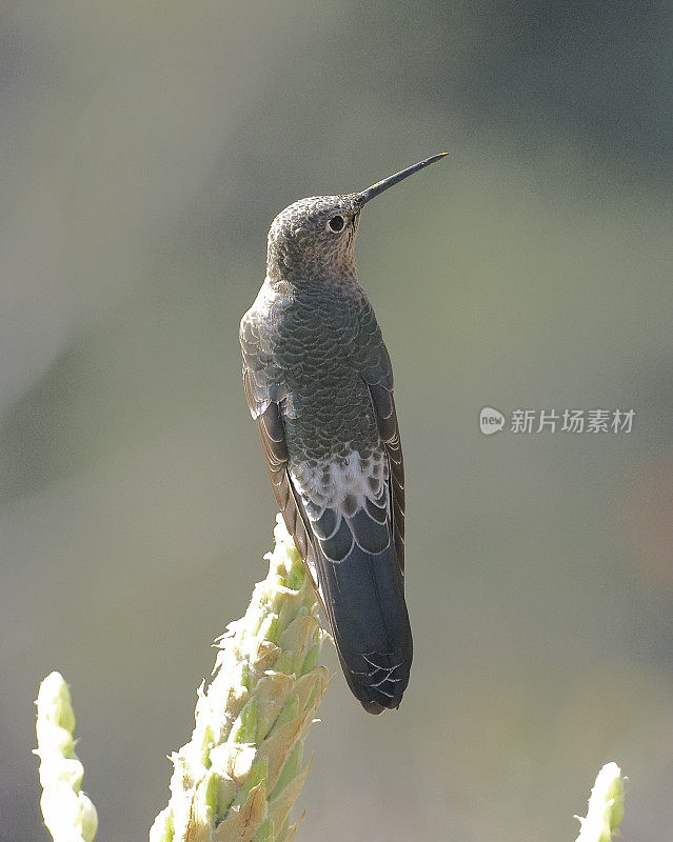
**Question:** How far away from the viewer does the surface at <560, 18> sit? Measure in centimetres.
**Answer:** Approximately 59.4 centimetres.

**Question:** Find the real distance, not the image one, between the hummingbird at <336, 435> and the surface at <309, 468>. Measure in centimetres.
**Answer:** Somewhere around 1.5 centimetres.

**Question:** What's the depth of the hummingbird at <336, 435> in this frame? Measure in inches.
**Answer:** That's 15.7 inches.

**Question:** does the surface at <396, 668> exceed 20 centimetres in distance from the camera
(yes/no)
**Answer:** yes

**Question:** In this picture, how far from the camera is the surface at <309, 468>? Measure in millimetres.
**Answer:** It's 396 millimetres away.

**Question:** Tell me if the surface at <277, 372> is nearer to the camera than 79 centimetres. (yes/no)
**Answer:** yes

